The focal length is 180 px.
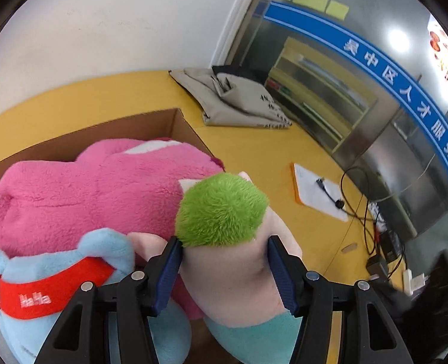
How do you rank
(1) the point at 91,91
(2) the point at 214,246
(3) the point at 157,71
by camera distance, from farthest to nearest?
(3) the point at 157,71
(1) the point at 91,91
(2) the point at 214,246

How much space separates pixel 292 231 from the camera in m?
0.303

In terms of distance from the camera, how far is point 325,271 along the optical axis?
0.268 meters

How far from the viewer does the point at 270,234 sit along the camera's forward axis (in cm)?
10.5

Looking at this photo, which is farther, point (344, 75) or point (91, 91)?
point (344, 75)

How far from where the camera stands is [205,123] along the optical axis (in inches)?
16.25

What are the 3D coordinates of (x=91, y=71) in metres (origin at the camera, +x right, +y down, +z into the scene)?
(-0.437, -0.377, 0.407)

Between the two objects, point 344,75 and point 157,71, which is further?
point 157,71

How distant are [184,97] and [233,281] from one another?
50.1 centimetres

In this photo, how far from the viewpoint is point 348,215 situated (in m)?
0.405

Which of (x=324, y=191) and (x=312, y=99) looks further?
(x=312, y=99)

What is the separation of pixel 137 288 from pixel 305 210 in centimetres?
35.2

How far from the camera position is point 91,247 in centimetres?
7.7

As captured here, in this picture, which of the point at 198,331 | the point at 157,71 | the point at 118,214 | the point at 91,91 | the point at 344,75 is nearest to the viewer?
the point at 118,214

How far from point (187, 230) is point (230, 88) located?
458mm

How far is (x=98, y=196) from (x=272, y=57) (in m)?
0.818

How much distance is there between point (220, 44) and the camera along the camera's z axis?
2.114 ft

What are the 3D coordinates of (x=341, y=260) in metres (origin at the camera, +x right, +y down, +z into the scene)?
(0.242, 0.157, 0.298)

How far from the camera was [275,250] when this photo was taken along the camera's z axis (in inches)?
3.63

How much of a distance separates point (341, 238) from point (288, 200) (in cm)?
16.0

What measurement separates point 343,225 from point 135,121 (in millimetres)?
471

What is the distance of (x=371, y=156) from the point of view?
49.4 cm

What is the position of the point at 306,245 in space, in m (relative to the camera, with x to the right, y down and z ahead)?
(0.148, 0.112, 0.292)
